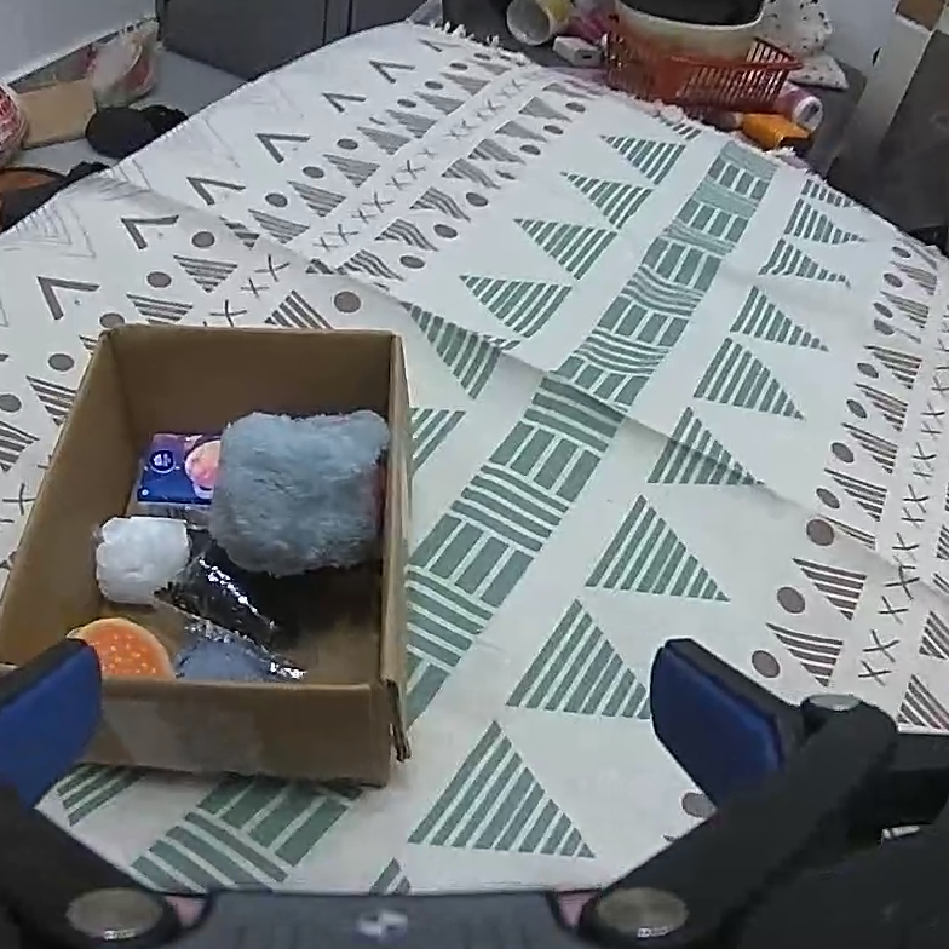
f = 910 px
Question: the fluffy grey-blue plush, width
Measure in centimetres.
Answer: 6.9

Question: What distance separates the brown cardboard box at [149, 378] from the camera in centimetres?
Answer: 45.8

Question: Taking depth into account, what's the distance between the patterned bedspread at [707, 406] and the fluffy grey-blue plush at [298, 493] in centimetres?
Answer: 29.0

